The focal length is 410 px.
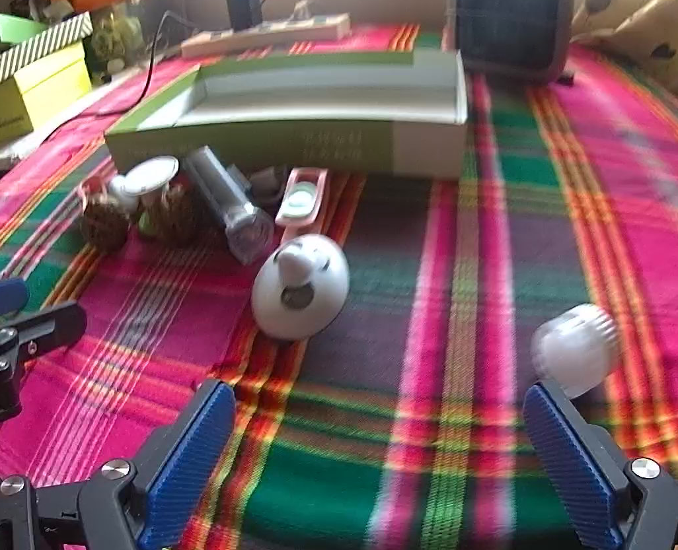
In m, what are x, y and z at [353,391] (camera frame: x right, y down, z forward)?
(0.005, 0.039, 0.132)

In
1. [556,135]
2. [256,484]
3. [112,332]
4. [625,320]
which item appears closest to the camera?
[256,484]

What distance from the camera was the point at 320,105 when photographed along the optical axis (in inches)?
11.82

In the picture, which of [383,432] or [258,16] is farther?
[258,16]

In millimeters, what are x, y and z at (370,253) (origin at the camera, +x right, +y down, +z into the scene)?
(14, -10, 179)

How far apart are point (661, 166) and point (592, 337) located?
210mm

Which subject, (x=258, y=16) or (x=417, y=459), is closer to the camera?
(x=417, y=459)

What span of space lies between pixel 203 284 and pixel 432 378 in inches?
4.21

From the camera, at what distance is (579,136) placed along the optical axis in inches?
9.68

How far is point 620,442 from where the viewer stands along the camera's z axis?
0.102 metres

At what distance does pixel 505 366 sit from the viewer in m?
0.131

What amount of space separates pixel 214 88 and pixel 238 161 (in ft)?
0.558

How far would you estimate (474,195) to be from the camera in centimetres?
20.2

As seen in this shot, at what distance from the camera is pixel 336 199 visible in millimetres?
211

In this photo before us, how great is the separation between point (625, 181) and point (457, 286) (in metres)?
0.151

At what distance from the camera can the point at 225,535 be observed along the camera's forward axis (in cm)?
10.0

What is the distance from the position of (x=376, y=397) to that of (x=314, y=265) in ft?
0.167

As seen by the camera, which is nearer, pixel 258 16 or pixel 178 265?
pixel 178 265

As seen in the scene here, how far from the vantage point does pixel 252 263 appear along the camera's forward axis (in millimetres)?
183

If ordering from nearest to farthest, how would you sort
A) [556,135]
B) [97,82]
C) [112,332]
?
1. [112,332]
2. [556,135]
3. [97,82]

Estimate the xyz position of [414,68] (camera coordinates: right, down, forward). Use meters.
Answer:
(0.059, -0.169, 0.300)

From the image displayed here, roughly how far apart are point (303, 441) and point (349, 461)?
0.016m

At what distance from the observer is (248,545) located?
0.097 metres
